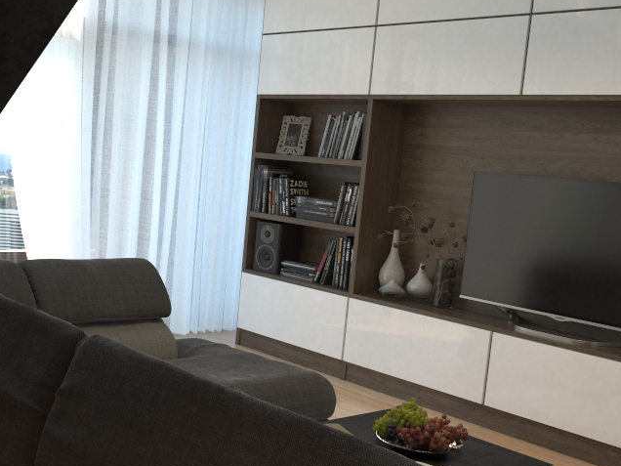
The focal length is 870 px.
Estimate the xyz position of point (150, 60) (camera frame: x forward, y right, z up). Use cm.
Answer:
(555, -102, 111)

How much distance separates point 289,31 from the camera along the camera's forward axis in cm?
556

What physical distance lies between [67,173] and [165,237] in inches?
34.9

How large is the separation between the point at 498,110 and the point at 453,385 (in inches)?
59.6

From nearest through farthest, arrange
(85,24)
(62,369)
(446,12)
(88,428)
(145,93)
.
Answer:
(88,428) → (62,369) → (446,12) → (85,24) → (145,93)

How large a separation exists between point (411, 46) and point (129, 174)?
1945 millimetres

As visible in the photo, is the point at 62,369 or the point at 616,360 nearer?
the point at 62,369

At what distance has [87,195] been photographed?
528 cm

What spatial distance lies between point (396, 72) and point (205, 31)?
5.06ft

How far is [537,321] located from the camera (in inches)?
182

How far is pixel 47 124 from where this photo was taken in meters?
4.99

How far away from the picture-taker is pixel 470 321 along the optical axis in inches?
179

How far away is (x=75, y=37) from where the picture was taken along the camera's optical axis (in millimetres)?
5133

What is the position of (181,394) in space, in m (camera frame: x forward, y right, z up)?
(1.03, -0.16, -0.19)

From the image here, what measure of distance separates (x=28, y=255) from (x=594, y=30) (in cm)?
319

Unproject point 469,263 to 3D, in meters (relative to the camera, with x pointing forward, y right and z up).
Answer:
(4.78, 0.86, -0.17)

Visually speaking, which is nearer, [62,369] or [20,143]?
[62,369]

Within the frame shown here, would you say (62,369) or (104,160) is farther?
(104,160)

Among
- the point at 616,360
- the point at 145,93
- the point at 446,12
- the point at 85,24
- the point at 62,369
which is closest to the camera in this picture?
the point at 62,369

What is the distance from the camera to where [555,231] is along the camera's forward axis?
4.42 m

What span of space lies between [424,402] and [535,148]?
4.89 ft

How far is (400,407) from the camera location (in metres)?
2.98

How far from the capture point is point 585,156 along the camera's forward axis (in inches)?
176
